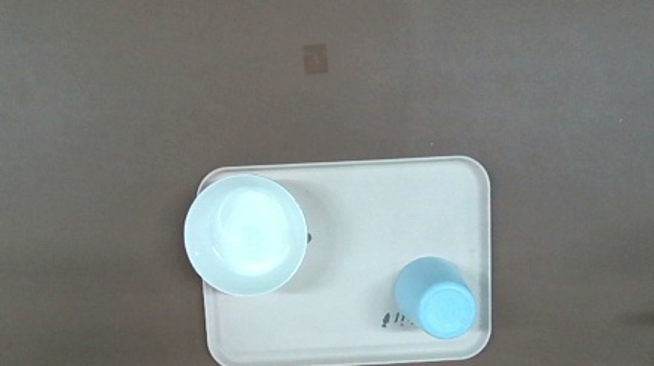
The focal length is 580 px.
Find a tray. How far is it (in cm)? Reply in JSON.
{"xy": [377, 213], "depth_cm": 60.9}
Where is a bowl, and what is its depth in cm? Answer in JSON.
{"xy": [245, 226], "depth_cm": 59.2}
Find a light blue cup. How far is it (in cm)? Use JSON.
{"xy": [434, 295], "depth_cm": 52.1}
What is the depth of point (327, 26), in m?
0.586
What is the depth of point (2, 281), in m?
0.617
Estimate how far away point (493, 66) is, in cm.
59.1
